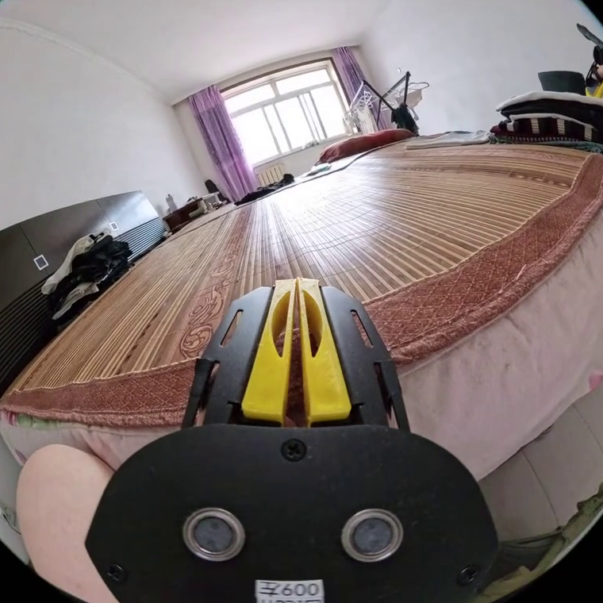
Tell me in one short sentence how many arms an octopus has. An octopus has eight arms.
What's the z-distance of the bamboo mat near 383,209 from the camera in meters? approximately 0.36 metres
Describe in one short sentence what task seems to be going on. The empty gripper is being held facing a bed, perhaps before tidying the bed or clothes, but no specific task is clear yet.
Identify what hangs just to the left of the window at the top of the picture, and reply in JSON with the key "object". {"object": "purple curtain"}
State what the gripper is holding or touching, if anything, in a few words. Nothing; its jaws are empty.
